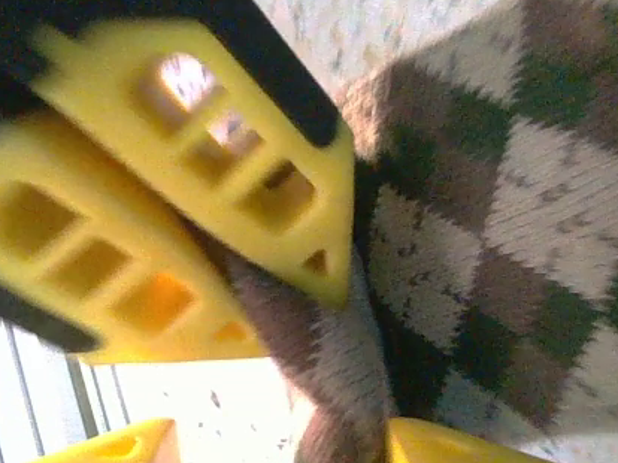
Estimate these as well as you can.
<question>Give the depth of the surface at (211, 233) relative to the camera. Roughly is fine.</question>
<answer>4 inches</answer>
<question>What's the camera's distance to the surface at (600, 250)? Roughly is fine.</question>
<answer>4 inches</answer>
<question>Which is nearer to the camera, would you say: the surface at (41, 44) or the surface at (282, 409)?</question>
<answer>The surface at (41, 44)</answer>
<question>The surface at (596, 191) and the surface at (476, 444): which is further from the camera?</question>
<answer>The surface at (596, 191)</answer>
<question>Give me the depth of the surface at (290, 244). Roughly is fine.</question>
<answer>4 inches</answer>
